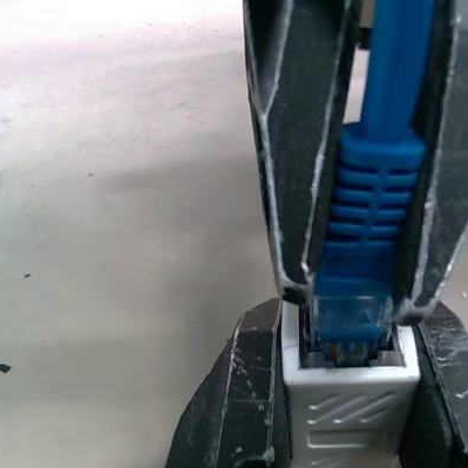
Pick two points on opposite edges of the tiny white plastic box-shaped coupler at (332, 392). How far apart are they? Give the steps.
Physical span ≈ 1.9 cm
Edges: (287, 392), (412, 392)
Apparent span = 412 - 287 = 125 px
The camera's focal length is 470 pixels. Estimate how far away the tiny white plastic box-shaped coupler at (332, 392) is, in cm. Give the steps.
Depth = focal length × physical span / apparent span = 470 × 1.9 / 125 = 7.1 cm
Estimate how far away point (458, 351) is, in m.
0.071
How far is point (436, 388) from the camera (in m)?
0.066
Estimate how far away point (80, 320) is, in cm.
11.0
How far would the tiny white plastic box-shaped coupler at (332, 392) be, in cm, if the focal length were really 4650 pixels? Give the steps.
Depth = focal length × physical span / apparent span = 4650 × 1.9 / 125 = 70.7 cm
